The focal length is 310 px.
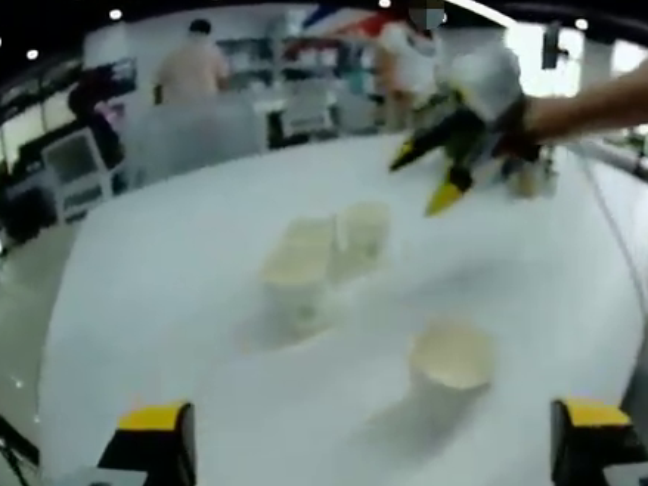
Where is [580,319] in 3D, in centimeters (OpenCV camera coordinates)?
(36.8, 10.4, 33.2)

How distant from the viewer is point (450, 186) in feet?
1.056

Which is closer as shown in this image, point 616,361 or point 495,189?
point 616,361

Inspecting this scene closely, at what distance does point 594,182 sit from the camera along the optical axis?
3.024 feet

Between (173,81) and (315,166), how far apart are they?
6.257 feet

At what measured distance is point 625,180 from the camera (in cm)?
102.8

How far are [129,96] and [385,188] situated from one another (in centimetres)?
293.6

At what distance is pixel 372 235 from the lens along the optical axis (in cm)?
44.1

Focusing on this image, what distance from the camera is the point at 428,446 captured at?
22.7 cm

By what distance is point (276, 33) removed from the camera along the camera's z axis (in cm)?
431.3

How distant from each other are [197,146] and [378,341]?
1024 mm

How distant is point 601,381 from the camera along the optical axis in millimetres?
238

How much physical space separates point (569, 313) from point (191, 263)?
614 millimetres

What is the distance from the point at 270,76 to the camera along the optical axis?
4.612 meters

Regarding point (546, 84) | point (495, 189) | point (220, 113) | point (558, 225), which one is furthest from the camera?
point (546, 84)

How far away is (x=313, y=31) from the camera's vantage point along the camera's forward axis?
4.516 metres

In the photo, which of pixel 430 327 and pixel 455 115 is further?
pixel 455 115

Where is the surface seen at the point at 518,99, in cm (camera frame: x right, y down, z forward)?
(19.5, -15.6, 25.7)

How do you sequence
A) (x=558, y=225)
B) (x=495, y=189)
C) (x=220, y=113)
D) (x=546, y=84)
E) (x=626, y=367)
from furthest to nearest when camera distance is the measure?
1. (x=546, y=84)
2. (x=220, y=113)
3. (x=495, y=189)
4. (x=558, y=225)
5. (x=626, y=367)

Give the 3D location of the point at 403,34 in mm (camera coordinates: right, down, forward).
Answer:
(382, -1138, 1391)

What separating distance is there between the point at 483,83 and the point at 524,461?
0.364 meters

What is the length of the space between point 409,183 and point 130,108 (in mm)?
2969

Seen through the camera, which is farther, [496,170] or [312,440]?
[496,170]
